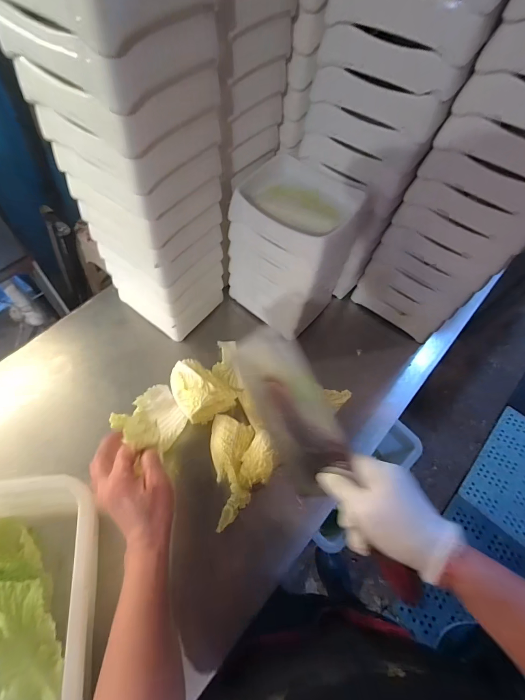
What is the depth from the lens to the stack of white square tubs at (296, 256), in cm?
52.0
